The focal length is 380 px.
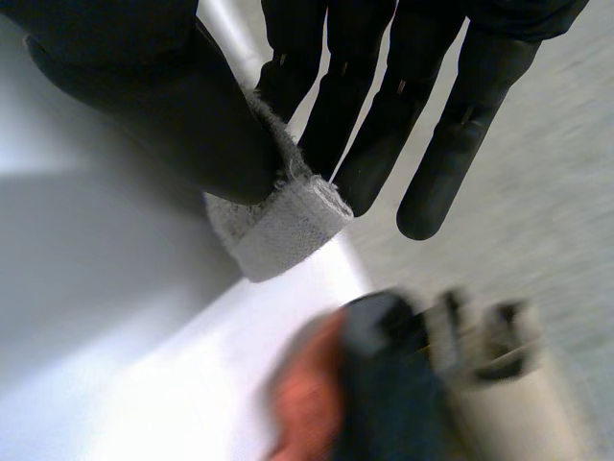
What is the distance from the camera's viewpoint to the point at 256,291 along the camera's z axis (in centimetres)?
30.0

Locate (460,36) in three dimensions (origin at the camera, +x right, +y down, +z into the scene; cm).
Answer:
(21.3, -25.9, 51.1)

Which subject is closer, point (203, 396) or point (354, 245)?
point (203, 396)

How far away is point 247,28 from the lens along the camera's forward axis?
22.99 inches

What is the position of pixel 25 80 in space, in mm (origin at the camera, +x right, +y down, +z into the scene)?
(-138, -73, 186)

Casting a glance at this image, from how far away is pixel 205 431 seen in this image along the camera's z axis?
0.647ft

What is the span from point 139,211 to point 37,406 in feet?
0.369

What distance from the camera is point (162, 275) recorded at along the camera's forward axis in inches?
8.53

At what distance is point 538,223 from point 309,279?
349mm

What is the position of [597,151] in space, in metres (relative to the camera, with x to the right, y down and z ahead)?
(0.383, -0.099, 0.488)

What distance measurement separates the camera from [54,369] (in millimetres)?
145

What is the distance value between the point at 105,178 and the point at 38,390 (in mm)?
112

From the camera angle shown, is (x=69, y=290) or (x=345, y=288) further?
(x=345, y=288)

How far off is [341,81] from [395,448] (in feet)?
0.544

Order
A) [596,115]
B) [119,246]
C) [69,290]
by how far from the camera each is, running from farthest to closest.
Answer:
1. [596,115]
2. [119,246]
3. [69,290]

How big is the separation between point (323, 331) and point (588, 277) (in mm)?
438

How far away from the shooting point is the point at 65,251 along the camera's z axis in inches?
6.67

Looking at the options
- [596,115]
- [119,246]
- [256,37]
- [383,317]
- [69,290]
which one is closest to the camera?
[69,290]

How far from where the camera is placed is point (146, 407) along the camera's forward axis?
173mm

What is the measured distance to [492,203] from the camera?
0.537m

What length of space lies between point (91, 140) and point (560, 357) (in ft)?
2.139

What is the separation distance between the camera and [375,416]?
192 mm

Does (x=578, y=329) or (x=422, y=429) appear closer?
(x=422, y=429)
